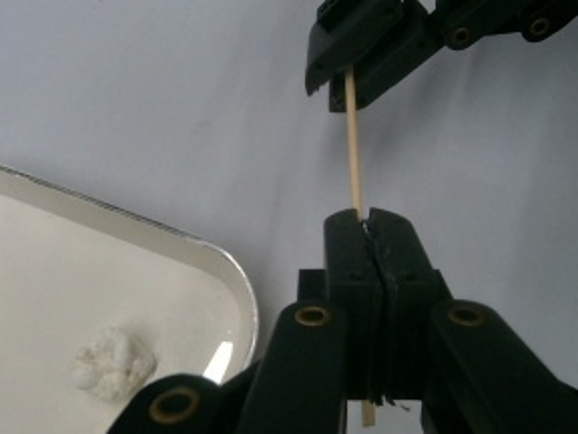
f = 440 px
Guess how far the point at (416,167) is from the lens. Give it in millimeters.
170 mm
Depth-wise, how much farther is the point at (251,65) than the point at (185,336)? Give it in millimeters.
37 mm
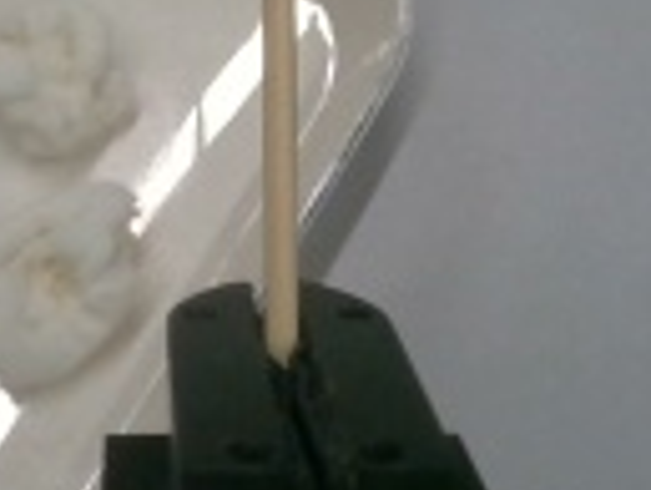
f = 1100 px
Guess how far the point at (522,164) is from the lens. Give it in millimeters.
180 mm
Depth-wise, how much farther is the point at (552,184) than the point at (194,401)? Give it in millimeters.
93 mm
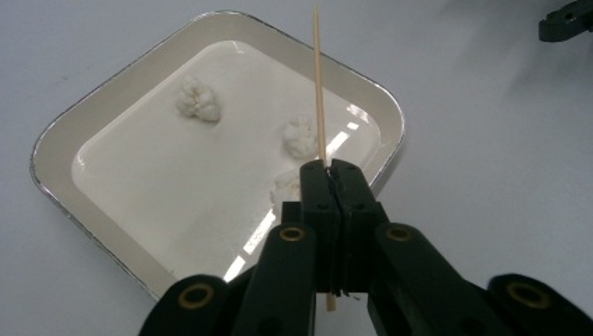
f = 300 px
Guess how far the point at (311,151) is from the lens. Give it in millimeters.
161 mm
